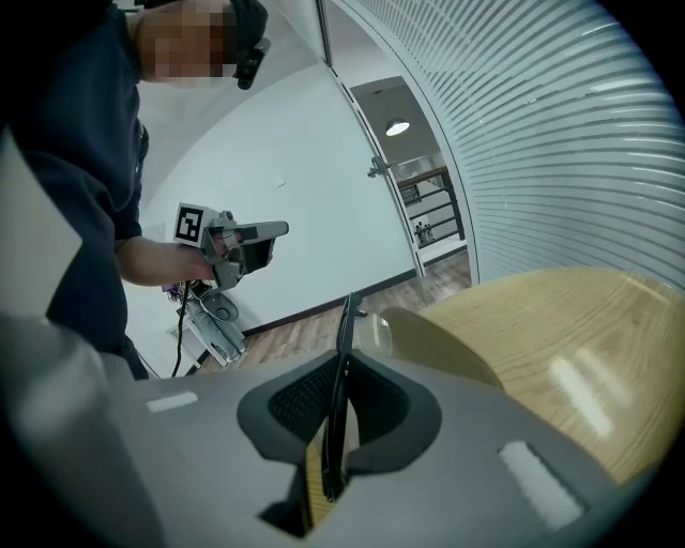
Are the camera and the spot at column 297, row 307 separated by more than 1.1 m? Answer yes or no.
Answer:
Yes.
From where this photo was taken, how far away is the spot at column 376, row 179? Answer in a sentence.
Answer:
The spot at column 376, row 179 has a depth from the camera of 1.34 m.
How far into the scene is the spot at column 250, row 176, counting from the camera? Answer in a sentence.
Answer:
Along the camera's viewing axis, the spot at column 250, row 176 is 1.34 m out.
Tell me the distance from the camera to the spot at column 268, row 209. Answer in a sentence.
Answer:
Along the camera's viewing axis, the spot at column 268, row 209 is 1.46 m out.
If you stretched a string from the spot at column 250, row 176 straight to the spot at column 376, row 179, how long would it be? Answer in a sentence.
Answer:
The distance separating the spot at column 250, row 176 and the spot at column 376, row 179 is roughly 1.22 m.
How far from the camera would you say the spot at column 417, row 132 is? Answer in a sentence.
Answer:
In camera coordinates, the spot at column 417, row 132 has a depth of 2.24 m.
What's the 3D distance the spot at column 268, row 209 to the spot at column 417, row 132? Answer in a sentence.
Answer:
The actual distance between the spot at column 268, row 209 and the spot at column 417, row 132 is close to 2.90 m.
